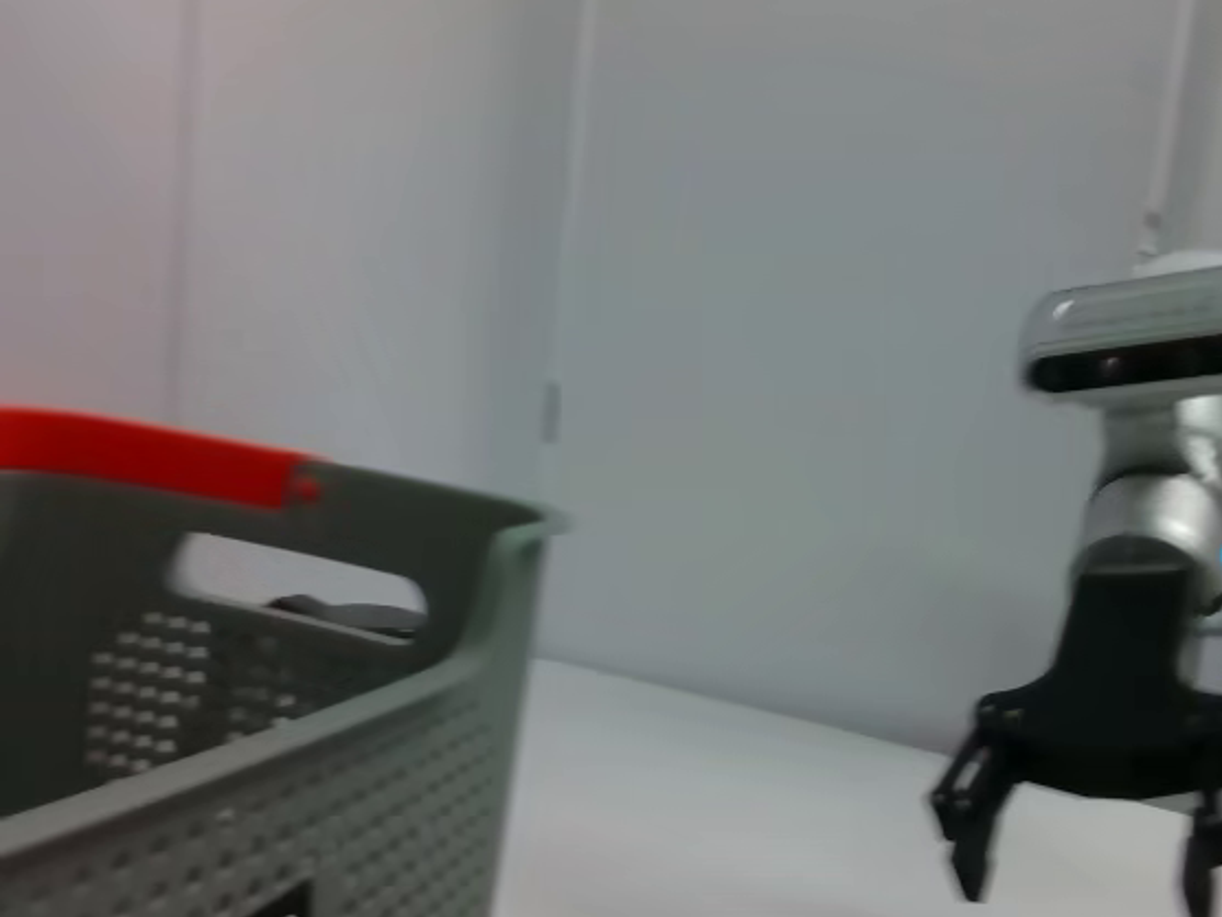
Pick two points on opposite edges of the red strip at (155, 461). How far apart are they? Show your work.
Physical span ~ 2.4 cm
Opposite edges: (152, 488), (161, 427)
Span in pixels = sqrt((161 - 152)**2 + (488 - 427)**2) = 62 px
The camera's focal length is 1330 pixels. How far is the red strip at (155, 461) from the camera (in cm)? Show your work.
Distance from the camera = focal length * physical span / span in pixels = 1330 * 2.4 / 62 = 51.5 cm
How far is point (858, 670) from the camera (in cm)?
94.6
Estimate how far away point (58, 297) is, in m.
0.554
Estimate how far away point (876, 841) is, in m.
0.730
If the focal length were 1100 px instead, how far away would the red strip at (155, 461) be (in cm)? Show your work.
Distance from the camera = focal length * physical span / span in pixels = 1100 * 2.4 / 62 = 42.6 cm
